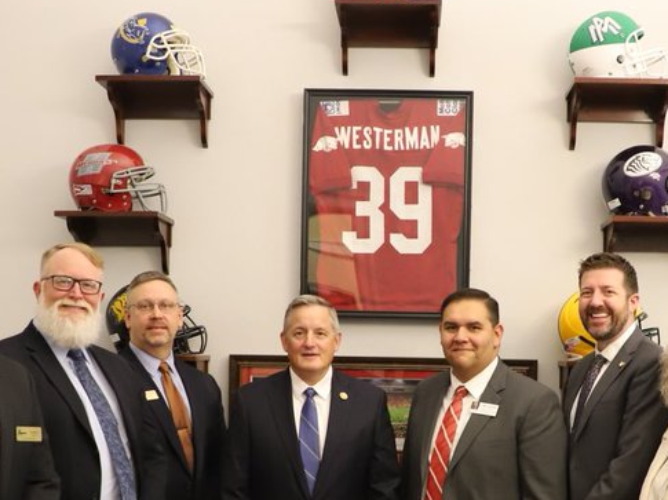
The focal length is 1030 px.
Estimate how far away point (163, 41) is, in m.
3.805
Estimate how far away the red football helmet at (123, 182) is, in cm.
380.5
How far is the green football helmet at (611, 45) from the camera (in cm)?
375.4
